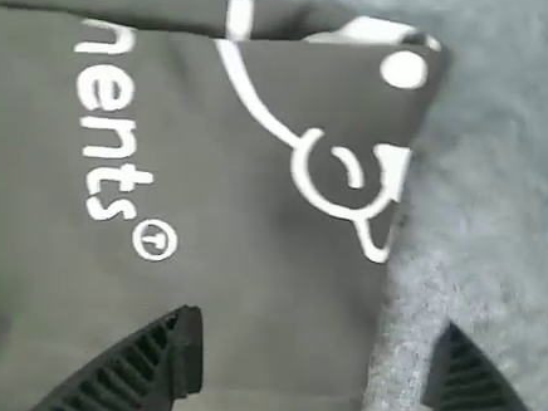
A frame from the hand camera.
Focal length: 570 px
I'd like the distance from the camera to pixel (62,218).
That's 176 millimetres.
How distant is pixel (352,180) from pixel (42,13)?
Somewhere around 102 millimetres.
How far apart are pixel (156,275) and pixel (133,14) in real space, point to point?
Roughly 79 millimetres in a straight line.
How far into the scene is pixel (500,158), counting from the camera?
It's roughly 184 millimetres from the lens.
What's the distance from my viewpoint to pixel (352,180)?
165 millimetres.
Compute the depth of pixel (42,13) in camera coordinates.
165 millimetres, roughly.
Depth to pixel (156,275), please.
Estimated at 175 millimetres.
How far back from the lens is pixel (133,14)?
Somewhere near 170 millimetres.
